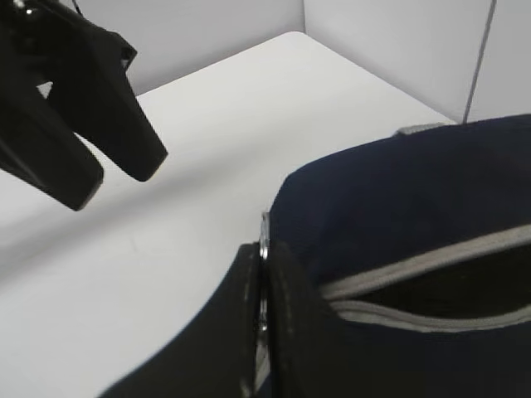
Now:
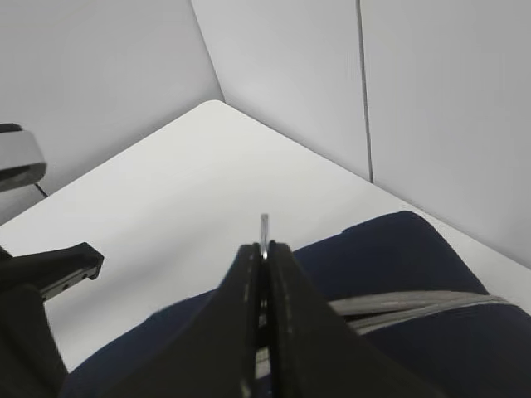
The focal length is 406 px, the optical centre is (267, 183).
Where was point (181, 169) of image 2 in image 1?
[261, 91]
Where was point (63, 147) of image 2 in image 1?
[149, 52]
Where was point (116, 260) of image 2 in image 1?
[197, 162]
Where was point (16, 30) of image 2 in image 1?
out of view
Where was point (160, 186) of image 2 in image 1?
[240, 103]
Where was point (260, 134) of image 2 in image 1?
[345, 68]
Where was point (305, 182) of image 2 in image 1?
[391, 118]
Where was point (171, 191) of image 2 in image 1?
[251, 110]
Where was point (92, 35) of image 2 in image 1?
out of view
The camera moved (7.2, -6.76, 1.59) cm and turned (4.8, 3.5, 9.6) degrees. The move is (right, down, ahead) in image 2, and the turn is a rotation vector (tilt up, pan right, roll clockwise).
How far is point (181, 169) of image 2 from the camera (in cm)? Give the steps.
Match in image 1: (261, 91)
Lens distortion: small
Corrected for the turn = (261, 91) rotated by (-4.8, -3.5, -9.6) degrees = (224, 130)
Disparity in x = 224 - 181 = 43 px
Pixels from centre = 224 - 267 = -43 px
Depth = (focal length * move right - pixels from centre * move ahead) / disparity = (406 * 7.2 - (-43) * 1.59) / 43 = (2923.2 - (-68.37)) / 43 = 2991.57 / 43 = 69.6 cm
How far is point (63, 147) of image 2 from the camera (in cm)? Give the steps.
Match in image 1: (149, 52)
Lens distortion: small
Corrected for the turn = (149, 52) rotated by (-4.8, -3.5, -9.6) degrees = (107, 110)
Disparity in x = 107 - 63 = 44 px
Pixels from centre = 107 - 267 = -160 px
Depth = (focal length * move right - pixels from centre * move ahead) / disparity = (406 * 7.2 - (-160) * 1.59) / 44 = (2923.2 - (-254.4)) / 44 = 3177.6 / 44 = 72.2 cm
